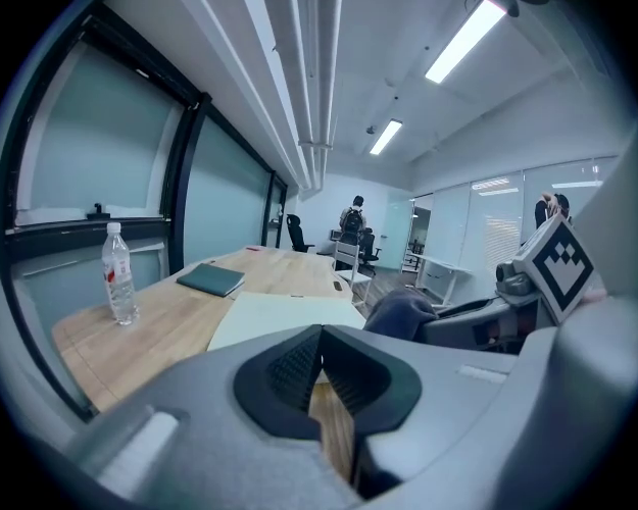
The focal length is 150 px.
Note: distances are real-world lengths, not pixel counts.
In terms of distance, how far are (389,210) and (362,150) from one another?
6.138 feet

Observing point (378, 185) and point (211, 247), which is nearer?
point (211, 247)

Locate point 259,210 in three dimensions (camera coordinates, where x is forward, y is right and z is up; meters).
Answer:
(2.192, -0.895, 0.667)

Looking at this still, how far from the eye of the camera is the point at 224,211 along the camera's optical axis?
4.381ft

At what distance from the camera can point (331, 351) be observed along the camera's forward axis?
0.091m

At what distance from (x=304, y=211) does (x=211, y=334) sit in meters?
4.020

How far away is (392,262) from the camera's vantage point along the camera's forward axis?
4.296 meters

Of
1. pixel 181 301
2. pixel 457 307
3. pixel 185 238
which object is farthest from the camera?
pixel 185 238

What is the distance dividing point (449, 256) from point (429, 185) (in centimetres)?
202.6

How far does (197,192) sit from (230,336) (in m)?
1.192

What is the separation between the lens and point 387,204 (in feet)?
13.430

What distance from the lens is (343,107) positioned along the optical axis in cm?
218.5

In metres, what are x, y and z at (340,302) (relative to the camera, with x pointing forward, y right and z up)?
(0.451, 0.064, -0.143)

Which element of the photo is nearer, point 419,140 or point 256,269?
point 256,269

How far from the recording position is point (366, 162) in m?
3.920

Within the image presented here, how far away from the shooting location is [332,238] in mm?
3714

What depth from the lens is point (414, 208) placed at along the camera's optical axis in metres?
4.111

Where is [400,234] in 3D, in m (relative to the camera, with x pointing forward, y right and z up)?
(4.190, 2.400, 0.607)

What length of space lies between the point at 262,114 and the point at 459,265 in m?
3.616

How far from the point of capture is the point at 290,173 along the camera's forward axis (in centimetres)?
240.2

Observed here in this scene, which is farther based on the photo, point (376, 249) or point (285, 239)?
point (376, 249)

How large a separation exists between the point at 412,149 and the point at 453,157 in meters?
1.111

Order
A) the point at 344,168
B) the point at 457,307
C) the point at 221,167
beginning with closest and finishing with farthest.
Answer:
the point at 457,307, the point at 221,167, the point at 344,168
